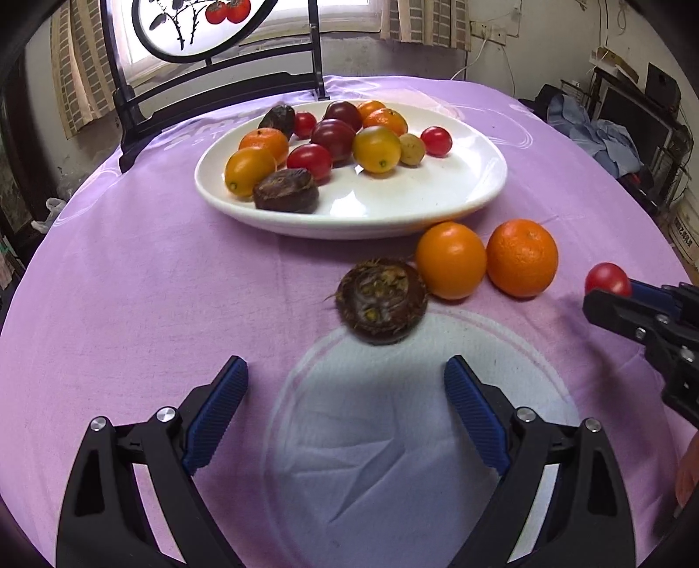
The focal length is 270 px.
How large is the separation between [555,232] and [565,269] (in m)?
0.042

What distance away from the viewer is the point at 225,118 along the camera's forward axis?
33.8 cm

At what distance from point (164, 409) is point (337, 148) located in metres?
0.201

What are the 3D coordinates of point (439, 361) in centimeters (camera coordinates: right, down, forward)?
(4.4, 3.5, 11.8)

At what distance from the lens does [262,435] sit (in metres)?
0.101

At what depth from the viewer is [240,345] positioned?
0.414 feet

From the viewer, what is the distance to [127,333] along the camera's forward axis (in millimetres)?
129

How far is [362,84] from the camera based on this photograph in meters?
0.396

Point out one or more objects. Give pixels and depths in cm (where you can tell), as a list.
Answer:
- brown hairy fruit [382,300]: 11.6 cm
- smooth orange fruit [450,260]: 11.6 cm
- white plate [459,192]: 18.3 cm
- dimpled orange [521,257]: 11.7 cm
- purple tablecloth [131,283]: 15.2 cm
- red tomato [607,279]

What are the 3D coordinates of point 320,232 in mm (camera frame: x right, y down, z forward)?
(-12, -27, 129)

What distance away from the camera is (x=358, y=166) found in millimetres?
209

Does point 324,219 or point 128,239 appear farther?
point 128,239

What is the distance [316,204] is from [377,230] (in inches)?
2.61

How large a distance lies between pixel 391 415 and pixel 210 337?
0.099m

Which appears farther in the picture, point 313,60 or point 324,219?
point 313,60

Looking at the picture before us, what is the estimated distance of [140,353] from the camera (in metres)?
0.122

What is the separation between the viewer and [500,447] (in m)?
0.059
